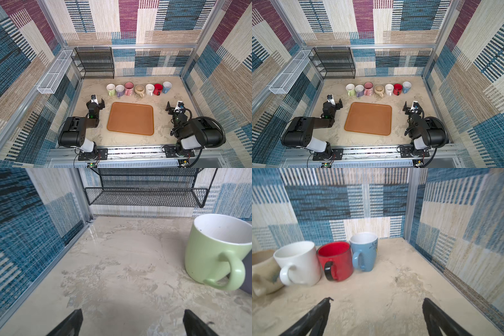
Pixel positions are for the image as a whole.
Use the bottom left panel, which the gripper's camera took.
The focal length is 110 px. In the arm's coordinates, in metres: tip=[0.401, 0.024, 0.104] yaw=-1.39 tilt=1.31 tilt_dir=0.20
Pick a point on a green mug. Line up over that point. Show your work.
Green mug: at (215, 250)
Going straight down, the gripper lands at: (135, 333)
Gap right in the image ≈ 0.115 m
Gap up in the image ≈ 0.067 m
Image right, in the arm's axes = (cos(yaw), sin(yaw)) = (cos(-1.39), sin(-1.39)) = (0.180, -0.984)
Image up, in the arm's axes = (-sin(yaw), cos(yaw)) = (0.984, 0.180)
Move = gap right × image right + gap up × image up = 0.115 × (0.180, -0.984) + 0.067 × (0.984, 0.180) = (0.087, -0.101) m
Target = tip + move = (0.401, 0.024) + (0.087, -0.101) = (0.488, -0.077) m
Distance to move = √(0.087² + (-0.101)²) = 0.133 m
Already lined up (within 0.02 m)? 0.133 ≥ 0.02, so no
